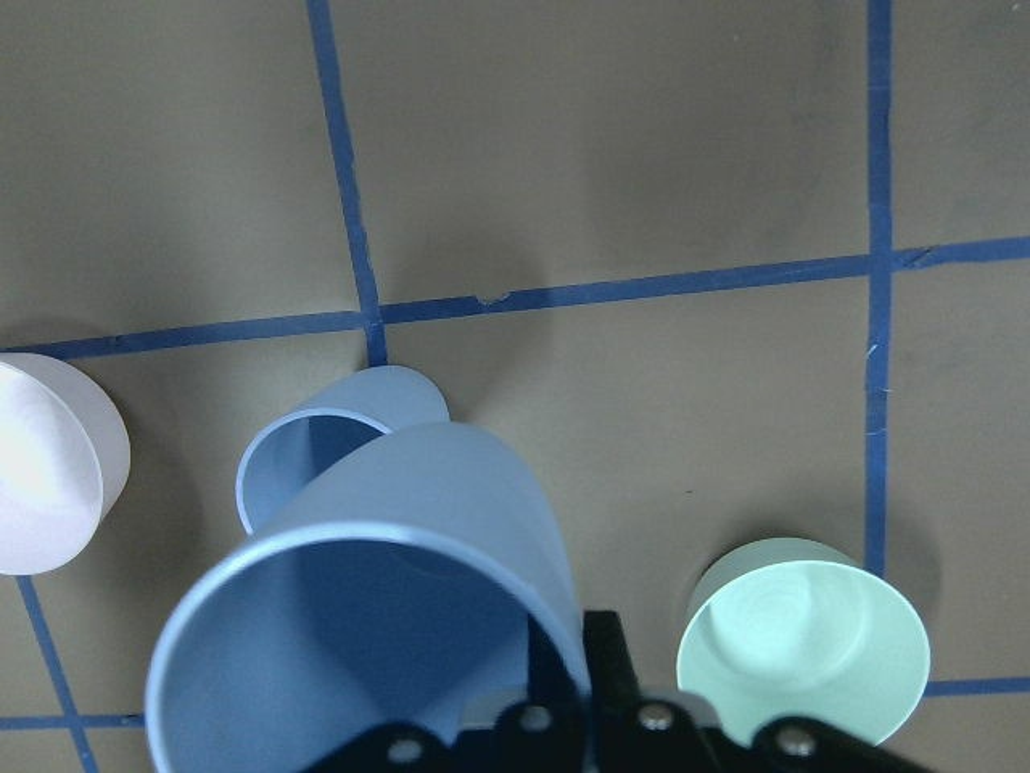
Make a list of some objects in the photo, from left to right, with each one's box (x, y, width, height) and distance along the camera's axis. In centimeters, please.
- white cup: [0, 353, 130, 222]; 40.9 cm
- light green cup: [678, 538, 252, 208]; 40.5 cm

